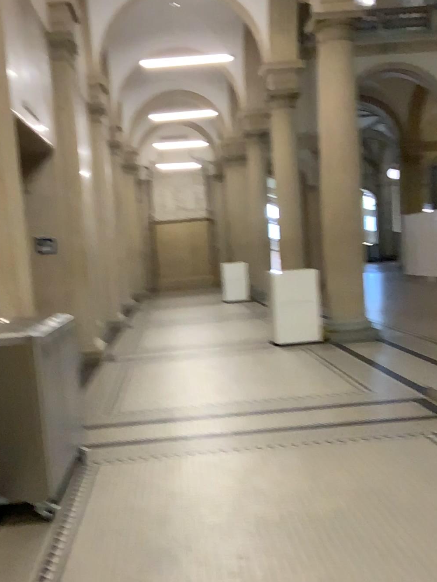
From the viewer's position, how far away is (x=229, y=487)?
400 cm

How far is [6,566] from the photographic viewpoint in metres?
3.13

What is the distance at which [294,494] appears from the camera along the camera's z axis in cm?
383

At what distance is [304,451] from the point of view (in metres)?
4.62

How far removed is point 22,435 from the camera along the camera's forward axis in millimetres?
3568

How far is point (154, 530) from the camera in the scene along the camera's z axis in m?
3.44

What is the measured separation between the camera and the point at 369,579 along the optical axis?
2.79 m
